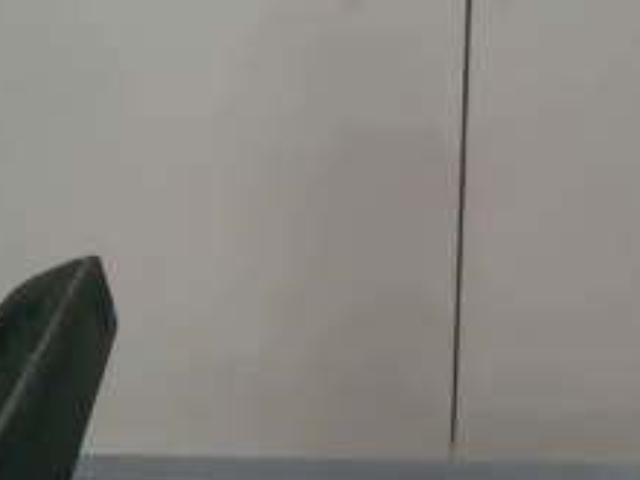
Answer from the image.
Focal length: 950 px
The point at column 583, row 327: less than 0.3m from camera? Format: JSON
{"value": false}
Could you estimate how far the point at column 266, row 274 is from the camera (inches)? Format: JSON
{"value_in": 24.9}
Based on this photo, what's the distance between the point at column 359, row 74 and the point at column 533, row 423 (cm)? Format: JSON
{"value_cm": 32.4}
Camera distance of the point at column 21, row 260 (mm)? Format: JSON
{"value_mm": 647}
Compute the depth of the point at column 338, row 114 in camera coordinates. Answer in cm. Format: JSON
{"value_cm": 55.1}
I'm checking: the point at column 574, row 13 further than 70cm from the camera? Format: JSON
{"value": false}
